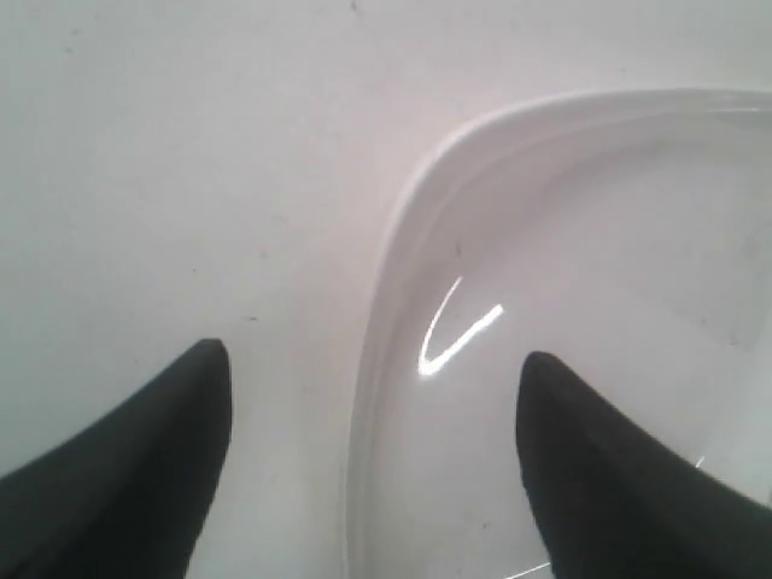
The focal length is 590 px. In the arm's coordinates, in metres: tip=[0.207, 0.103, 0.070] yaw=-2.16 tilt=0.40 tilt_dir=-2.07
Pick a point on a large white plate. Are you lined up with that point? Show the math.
Large white plate: pixel (580, 267)
Where the gripper would land: (292, 301)
Offset right in the picture ≈ 0.111 m
Offset up in the picture ≈ -0.002 m
Picture right, in the arm's axes = (cos(yaw), sin(yaw)) = (cos(-2.16), sin(-2.16)) = (-0.556, -0.831)
Picture up, in the arm's axes = (-sin(yaw), cos(yaw)) = (0.831, -0.556)
Move = offset right × picture right + offset up × picture up = 0.111 × (-0.556, -0.831) + (-0.002) × (0.831, -0.556) = (-0.063, -0.091) m
Goal = tip + move = (0.207, 0.103) + (-0.063, -0.091) = (0.144, 0.012) m
Distance to move = √((-0.063)² + (-0.091)²) = 0.111 m
Lined up (within 0.02 m)? 0.111 ≥ 0.02, so no
